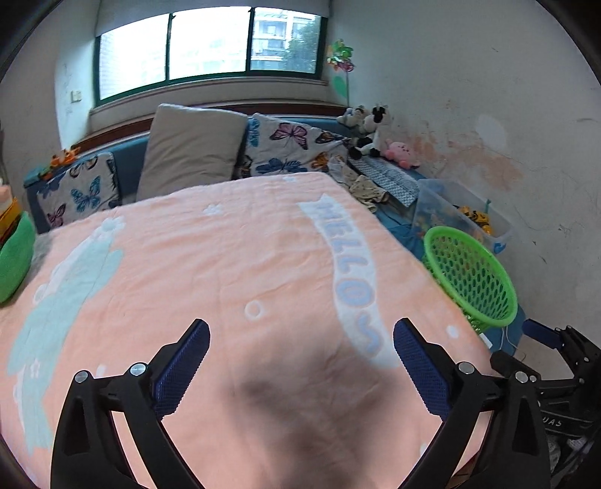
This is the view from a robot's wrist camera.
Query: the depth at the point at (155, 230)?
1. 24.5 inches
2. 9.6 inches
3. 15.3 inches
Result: 3. 15.3 inches
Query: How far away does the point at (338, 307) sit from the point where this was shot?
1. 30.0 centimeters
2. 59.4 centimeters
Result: 1. 30.0 centimeters
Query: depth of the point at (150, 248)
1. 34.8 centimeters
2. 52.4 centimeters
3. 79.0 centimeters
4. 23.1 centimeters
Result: 1. 34.8 centimeters
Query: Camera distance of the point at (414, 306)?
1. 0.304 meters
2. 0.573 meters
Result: 1. 0.304 meters
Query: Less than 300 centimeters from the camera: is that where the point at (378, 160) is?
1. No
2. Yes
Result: 2. Yes
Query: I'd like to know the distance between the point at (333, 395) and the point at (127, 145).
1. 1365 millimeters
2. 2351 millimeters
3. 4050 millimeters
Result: 1. 1365 millimeters
